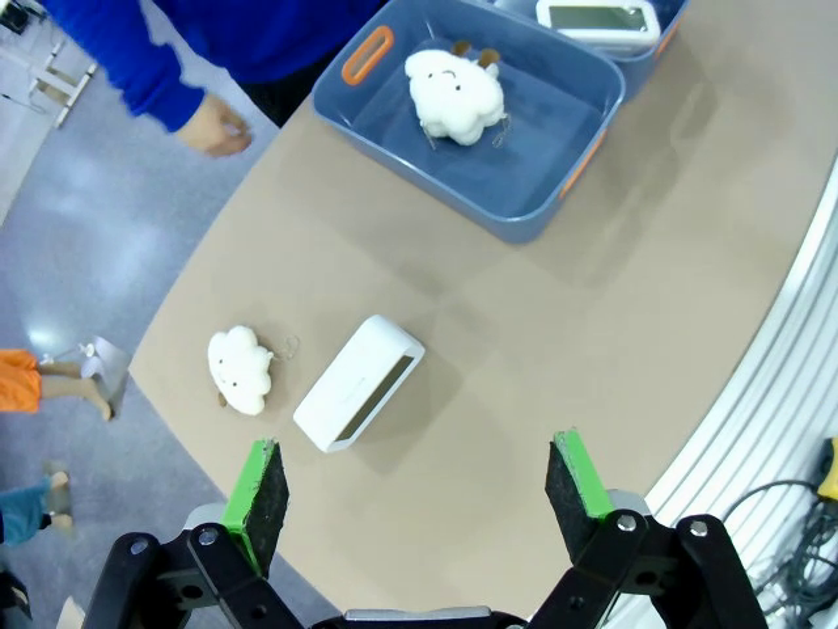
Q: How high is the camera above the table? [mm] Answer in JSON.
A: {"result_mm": 468}
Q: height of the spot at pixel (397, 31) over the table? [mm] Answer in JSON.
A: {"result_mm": 55}
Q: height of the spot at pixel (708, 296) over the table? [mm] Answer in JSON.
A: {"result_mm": 0}
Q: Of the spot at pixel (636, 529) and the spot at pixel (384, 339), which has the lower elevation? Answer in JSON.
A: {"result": "spot at pixel (384, 339)"}
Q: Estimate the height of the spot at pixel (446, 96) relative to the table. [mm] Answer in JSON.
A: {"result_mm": 92}
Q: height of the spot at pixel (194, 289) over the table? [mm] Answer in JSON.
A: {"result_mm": 0}
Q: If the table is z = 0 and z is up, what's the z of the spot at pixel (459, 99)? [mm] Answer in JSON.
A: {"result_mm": 90}
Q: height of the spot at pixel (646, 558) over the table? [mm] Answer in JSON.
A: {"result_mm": 366}
